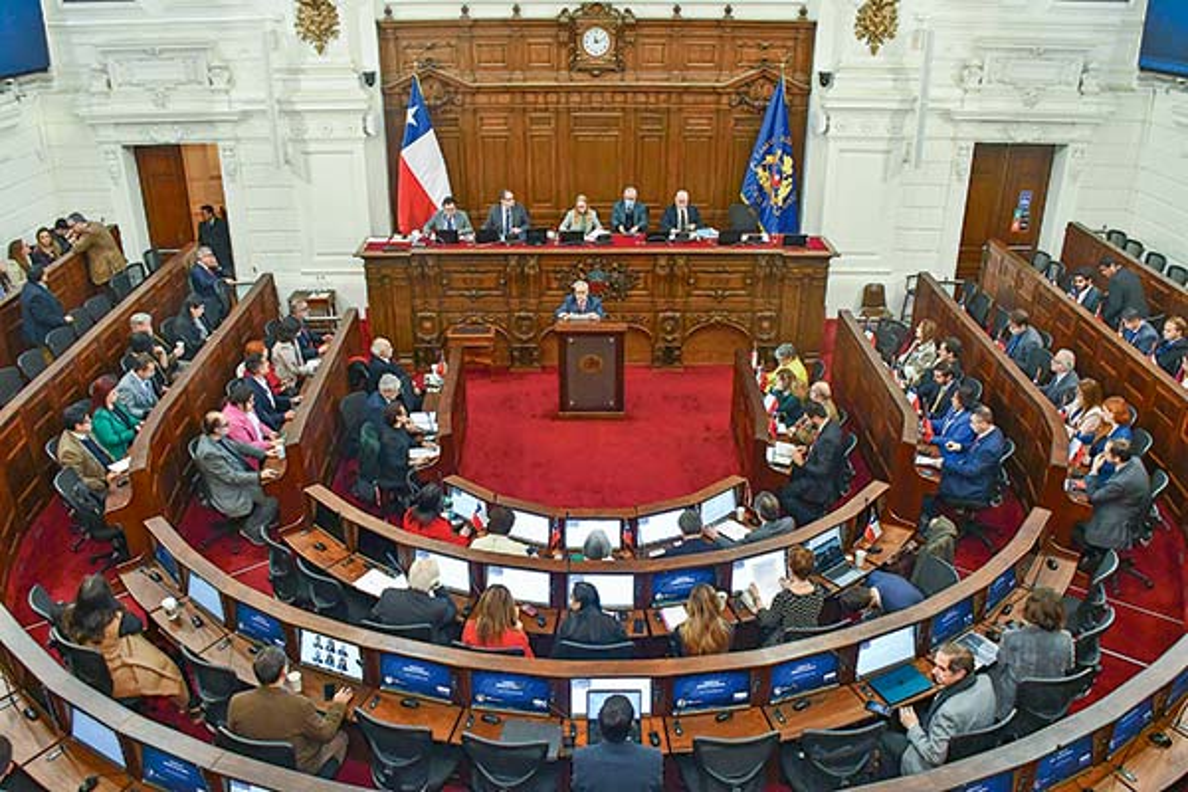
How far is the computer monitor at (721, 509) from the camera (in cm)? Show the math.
Endpoints: (701, 515), (738, 498)
Real span ≈ 29.4 cm
Span in pixels = √((738 − 701)² + (515 − 498)²) = 41 px
Focal length ≈ 1010 px
Depth = focal length × real span ÷ span in pixels = 1010 × 29.4 ÷ 41 = 724.2 cm
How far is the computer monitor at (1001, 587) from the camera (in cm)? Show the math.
Endpoints: (985, 604), (1017, 573)
Real span ≈ 28.0 cm
Span in pixels = √((1017 − 985)² + (604 − 573)²) = 45 px
Depth = focal length × real span ÷ span in pixels = 1010 × 28.0 ÷ 45 = 628.4 cm
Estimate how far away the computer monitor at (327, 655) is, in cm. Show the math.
Endpoints: (299, 646), (363, 665)
Real span ≈ 37.9 cm
Span in pixels = √((363 − 299)² + (665 − 646)²) = 67 px
Depth = focal length × real span ÷ span in pixels = 1010 × 37.9 ÷ 67 = 571.3 cm
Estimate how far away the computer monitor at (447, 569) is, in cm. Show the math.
Endpoints: (415, 557), (470, 571)
Real span ≈ 36.7 cm
Span in pixels = √((470 − 415)² + (571 − 557)²) = 57 px
Depth = focal length × real span ÷ span in pixels = 1010 × 36.7 ÷ 57 = 650.3 cm
